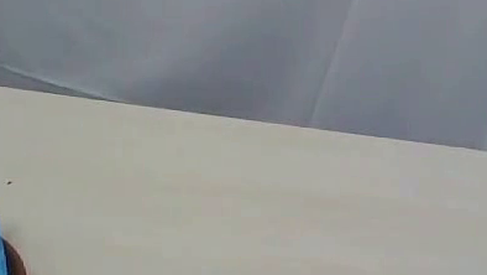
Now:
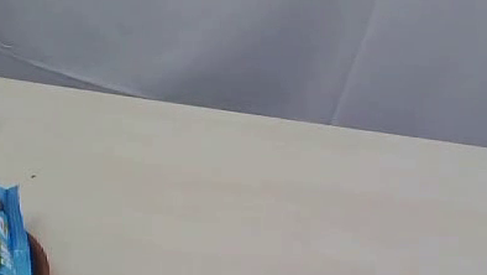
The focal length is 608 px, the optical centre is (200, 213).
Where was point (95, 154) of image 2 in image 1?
[73, 159]
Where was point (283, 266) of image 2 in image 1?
[263, 269]
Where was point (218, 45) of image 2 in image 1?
[195, 49]
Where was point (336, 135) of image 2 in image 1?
[314, 137]
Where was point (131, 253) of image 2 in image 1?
[110, 258]
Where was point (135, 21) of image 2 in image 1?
[112, 26]
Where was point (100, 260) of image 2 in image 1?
[79, 266]
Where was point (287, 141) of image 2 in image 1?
[265, 144]
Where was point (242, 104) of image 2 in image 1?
[221, 108]
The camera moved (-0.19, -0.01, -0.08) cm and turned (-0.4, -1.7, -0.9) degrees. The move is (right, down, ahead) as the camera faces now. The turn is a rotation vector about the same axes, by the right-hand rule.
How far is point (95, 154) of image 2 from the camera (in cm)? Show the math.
In image 1: (73, 159)
Lens distortion: small
Without the rotation = (73, 159) rotated by (0.4, 1.7, 0.9) degrees = (93, 153)
Shift in x = 93 - 95 = -2 px, too small to triangulate
Depth by eye ≈ 56.4 cm
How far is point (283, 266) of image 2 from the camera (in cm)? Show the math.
In image 1: (263, 269)
Lens distortion: small
Without the rotation = (263, 269) rotated by (0.4, 1.7, 0.9) degrees = (280, 266)
Shift in x = 280 - 283 = -3 px, too small to triangulate
Depth by eye ≈ 45.1 cm
